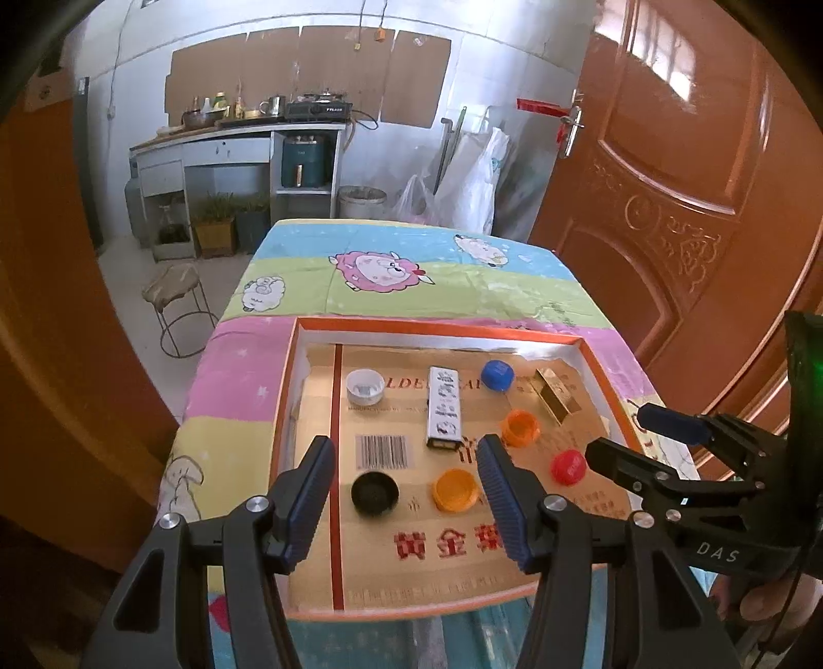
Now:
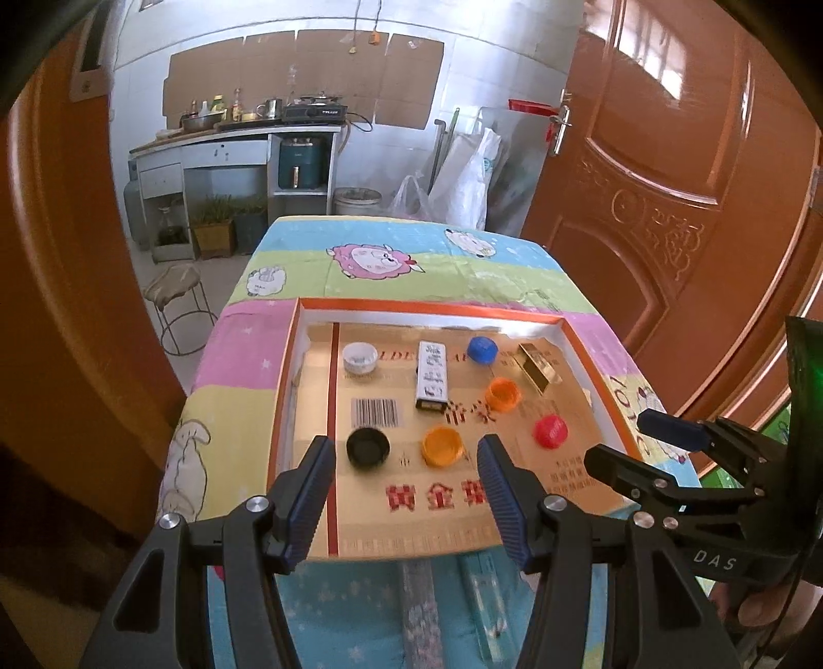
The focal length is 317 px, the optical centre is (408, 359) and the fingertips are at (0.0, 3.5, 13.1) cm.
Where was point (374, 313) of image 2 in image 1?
[380, 334]
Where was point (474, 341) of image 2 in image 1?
[489, 366]
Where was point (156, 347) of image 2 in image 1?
[138, 371]
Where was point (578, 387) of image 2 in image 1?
[597, 414]
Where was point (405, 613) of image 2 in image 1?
[414, 664]
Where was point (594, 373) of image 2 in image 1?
[613, 398]
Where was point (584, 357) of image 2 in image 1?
[602, 380]
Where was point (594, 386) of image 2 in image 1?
[613, 412]
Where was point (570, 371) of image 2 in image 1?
[588, 397]
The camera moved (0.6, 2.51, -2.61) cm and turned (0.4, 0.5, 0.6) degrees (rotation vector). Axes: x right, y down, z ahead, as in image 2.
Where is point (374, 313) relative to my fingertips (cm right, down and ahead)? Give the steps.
Same point in image 1: (380, 334)
Lens distortion: small
Corrected for the turn = (380, 334) rotated by (-0.4, -0.5, -0.6) degrees = (377, 337)
Shift in y = 337 - 313 = 24 px
Pixels from centre = 337 - 359 = -22 px
Depth = (focal length * move down - pixels from centre * move ahead) / shift = (317 * 2.51 - (-22) * (-2.61)) / 24 = (795.67 - 57.42) / 24 = 738.25 / 24 = 30.8 cm
Right of the camera = (x - centre x) * depth / focal length = (374 - 408) * 30.8 / 317 = -3.3 cm
Down from the camera = (y - centre y) * depth / focal length = (313 - 359) * 30.8 / 317 = -4.5 cm
Offset = (right, down, depth) - fingertips = (-3.3, -4.5, 30.8) - (0.0, 3.5, 13.1) = (-3.3, -8.0, 17.7) cm
Between the fingers? no
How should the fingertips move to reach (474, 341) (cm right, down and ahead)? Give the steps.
Same point in image 1: (489, 366)
Lens distortion: small
Corrected for the turn = (489, 366) rotated by (-0.4, -0.5, -0.6) degrees = (486, 367)
Shift in y = 367 - 341 = 26 px
Pixels from centre = 367 - 359 = 8 px
Depth = (focal length * move down - pixels from centre * move ahead) / shift = (317 * 2.51 - 8 * (-2.61)) / 26 = (795.67 - (-20.88)) / 26 = 816.55 / 26 = 31.4 cm
Right of the camera ≈ 6.7 cm
Down from the camera ≈ -1.8 cm
Offset = (right, down, depth) - fingertips = (6.7, -1.8, 31.4) - (0.0, 3.5, 13.1) = (6.7, -5.3, 18.3) cm
Between the fingers? no
